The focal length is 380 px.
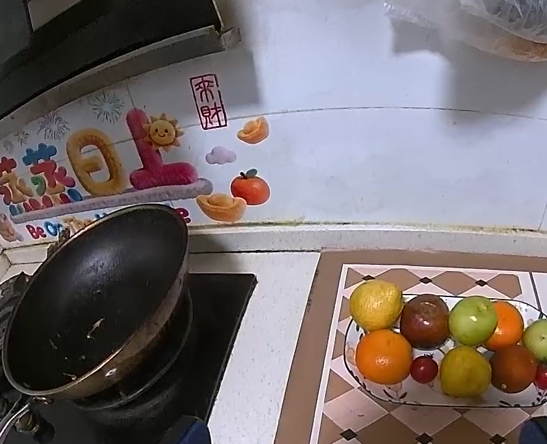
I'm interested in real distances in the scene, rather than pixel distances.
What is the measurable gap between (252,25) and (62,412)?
586mm

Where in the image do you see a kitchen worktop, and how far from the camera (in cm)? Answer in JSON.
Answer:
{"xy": [261, 359], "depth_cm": 46.7}

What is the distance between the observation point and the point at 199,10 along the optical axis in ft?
1.127

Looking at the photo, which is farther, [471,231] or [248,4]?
[471,231]

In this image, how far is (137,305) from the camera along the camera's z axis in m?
0.513

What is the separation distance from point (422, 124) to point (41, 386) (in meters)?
0.588

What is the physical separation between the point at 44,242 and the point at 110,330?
18.81 inches

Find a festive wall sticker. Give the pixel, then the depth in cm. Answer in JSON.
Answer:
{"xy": [94, 180], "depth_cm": 65.1}

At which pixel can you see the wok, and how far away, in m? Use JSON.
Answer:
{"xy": [94, 297], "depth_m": 0.542}

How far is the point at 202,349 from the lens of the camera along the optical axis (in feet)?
1.626

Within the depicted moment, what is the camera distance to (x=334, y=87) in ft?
1.479

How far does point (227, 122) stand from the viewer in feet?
1.712

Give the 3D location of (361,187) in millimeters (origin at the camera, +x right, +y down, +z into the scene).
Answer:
(123, -51, 532)

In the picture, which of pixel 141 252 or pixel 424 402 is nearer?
pixel 424 402

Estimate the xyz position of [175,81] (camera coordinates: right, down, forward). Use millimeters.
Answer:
(-143, -200, 499)

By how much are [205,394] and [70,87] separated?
0.434 meters

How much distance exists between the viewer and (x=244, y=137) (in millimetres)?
531

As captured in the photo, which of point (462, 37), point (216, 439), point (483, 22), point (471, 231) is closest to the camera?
point (483, 22)

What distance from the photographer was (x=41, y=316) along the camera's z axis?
19.34 inches

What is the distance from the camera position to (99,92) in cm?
53.3
